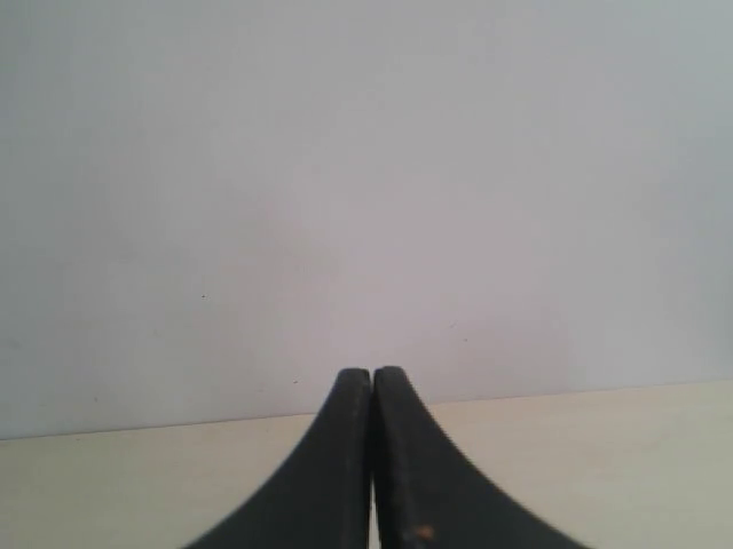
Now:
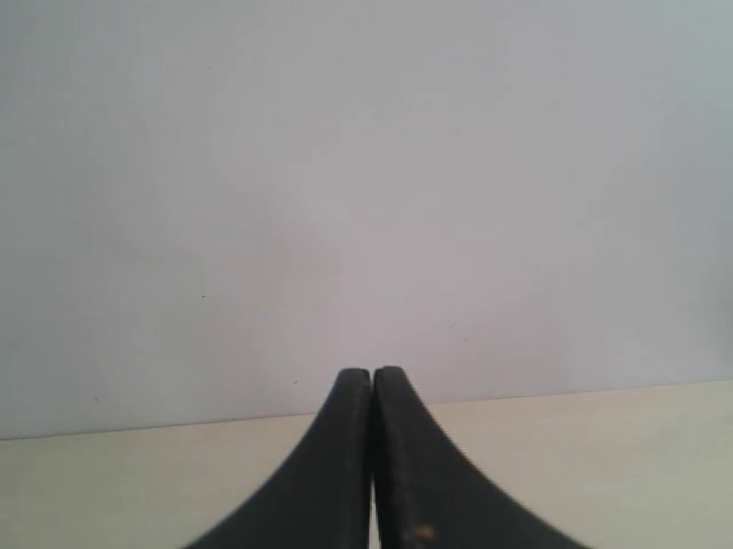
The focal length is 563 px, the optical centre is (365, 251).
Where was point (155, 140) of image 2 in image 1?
[153, 139]
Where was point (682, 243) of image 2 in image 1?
[682, 242]
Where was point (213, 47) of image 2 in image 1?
[212, 46]
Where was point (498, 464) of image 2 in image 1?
[498, 465]
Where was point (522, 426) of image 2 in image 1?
[522, 426]
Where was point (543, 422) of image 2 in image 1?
[543, 422]
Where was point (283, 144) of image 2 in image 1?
[282, 144]
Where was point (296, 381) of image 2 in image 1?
[295, 381]
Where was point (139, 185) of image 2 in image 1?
[137, 185]
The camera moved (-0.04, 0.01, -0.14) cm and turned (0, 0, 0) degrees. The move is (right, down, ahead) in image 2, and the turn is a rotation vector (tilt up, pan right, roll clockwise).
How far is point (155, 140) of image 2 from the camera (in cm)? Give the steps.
Same point in image 1: (153, 139)
Lens distortion: small
With the camera's turn undone = (153, 139) rotated by (0, 0, 0) degrees = (153, 139)
Disparity in x = 153 − 155 = -2 px, too small to triangulate
Depth by eye ≈ 58.7 cm
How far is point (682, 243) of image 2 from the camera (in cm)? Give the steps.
Same point in image 1: (682, 242)
Lens distortion: small
With the camera's turn undone = (682, 242) rotated by (0, 0, 0) degrees = (682, 242)
Disparity in y = 242 − 243 = -1 px, too small to triangulate
Depth by eye ≈ 61.4 cm
